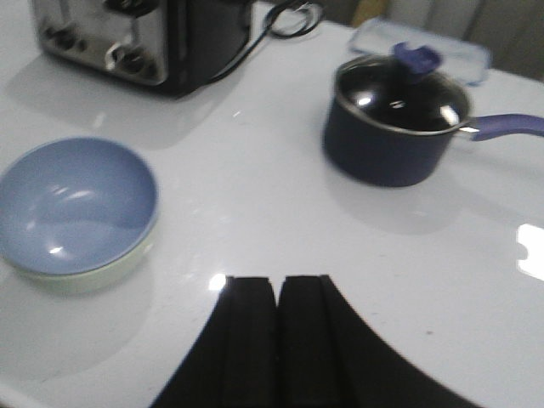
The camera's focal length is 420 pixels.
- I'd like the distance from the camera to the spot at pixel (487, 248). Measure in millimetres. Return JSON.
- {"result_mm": 479}
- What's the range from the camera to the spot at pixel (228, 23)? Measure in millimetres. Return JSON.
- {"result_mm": 648}
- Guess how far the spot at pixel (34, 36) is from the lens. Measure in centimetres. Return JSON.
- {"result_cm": 68.5}
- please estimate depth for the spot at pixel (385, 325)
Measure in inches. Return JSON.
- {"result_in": 15.5}
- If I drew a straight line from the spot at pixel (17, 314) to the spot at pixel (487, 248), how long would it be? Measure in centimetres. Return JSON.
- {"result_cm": 48.0}
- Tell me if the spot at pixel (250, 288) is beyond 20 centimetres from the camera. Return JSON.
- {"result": false}
